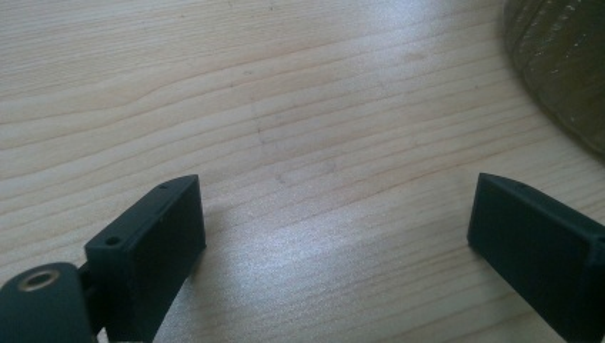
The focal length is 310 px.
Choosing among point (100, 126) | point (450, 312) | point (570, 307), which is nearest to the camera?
point (570, 307)

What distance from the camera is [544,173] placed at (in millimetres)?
117

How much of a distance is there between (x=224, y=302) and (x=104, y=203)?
0.058 m

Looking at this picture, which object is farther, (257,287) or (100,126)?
(100,126)

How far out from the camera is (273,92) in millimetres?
133

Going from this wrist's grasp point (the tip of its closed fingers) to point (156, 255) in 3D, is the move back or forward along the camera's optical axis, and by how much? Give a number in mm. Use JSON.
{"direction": "back", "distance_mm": 48}

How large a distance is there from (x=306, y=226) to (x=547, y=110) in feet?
0.371

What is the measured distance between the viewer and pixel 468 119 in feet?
0.419

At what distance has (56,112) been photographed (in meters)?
0.129

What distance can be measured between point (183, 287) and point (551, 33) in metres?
0.163

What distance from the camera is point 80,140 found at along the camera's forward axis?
0.124 metres

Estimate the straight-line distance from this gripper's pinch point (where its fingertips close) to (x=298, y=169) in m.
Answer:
0.015

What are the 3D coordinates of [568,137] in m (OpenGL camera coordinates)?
(0.107, 0.014, -0.124)

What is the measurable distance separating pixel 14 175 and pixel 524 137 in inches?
7.87

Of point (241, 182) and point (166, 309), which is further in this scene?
point (241, 182)

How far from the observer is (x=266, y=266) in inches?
4.07

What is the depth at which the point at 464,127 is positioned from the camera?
126mm

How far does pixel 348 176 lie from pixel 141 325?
0.080m

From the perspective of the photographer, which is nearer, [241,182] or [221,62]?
[241,182]

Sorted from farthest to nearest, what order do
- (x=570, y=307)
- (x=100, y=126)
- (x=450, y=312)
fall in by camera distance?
1. (x=100, y=126)
2. (x=450, y=312)
3. (x=570, y=307)

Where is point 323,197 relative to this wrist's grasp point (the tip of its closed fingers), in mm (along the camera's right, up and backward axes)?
(-2, -2, 0)

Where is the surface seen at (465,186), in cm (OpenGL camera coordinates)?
(6.1, -0.5, -11.5)

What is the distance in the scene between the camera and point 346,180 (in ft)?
0.381

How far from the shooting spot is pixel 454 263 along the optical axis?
0.339ft

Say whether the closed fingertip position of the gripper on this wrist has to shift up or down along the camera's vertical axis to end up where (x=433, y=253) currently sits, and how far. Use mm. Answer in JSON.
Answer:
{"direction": "down", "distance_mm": 20}

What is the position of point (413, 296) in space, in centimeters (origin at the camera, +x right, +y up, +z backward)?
(3.5, -4.0, -9.9)

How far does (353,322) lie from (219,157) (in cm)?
7.5
